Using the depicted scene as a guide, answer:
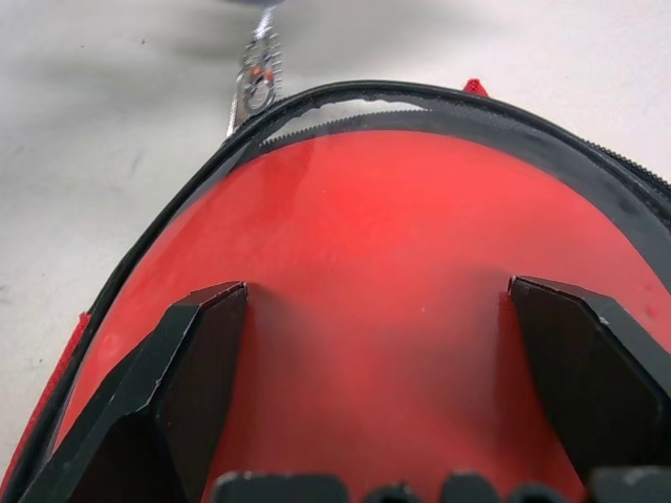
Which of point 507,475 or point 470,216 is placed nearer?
point 507,475

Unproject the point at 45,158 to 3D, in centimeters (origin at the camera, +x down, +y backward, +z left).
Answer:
(-3.6, -16.1, 11.2)

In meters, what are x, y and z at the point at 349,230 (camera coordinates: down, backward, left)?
(-0.006, -0.110, -0.005)

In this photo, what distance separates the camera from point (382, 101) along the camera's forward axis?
0.439ft

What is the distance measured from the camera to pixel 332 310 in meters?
0.10

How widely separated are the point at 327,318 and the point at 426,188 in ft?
0.15

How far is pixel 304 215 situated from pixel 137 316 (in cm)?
5.0

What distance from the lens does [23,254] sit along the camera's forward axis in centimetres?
13.8

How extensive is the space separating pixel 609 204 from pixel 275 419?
0.343ft

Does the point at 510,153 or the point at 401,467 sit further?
the point at 510,153

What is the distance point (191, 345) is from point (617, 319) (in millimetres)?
71

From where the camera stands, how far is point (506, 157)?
0.12 metres

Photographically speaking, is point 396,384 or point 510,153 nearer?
point 396,384

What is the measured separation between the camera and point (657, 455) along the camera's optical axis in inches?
2.32

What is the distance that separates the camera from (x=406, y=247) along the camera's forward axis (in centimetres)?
10.7

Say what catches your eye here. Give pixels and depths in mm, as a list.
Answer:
- table tennis paddle (368,314): 98 mm

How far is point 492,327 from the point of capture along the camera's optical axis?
9.6 centimetres

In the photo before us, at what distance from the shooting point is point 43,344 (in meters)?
0.12
